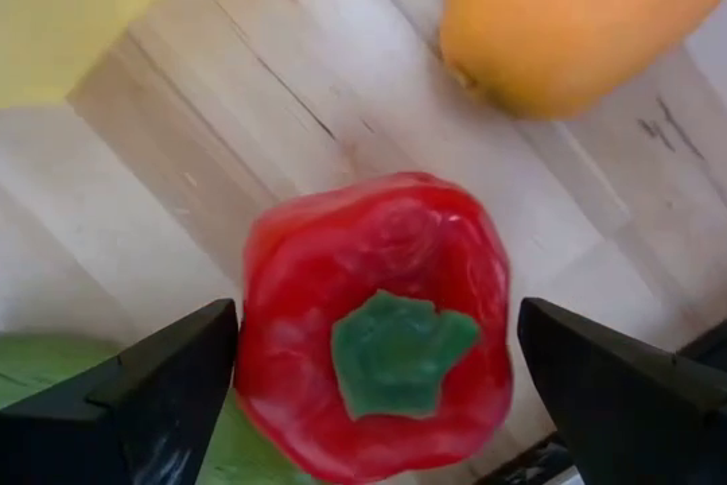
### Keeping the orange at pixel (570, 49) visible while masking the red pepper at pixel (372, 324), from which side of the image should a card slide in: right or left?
Left.

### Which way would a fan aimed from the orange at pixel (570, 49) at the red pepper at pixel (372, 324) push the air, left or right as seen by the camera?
Left.

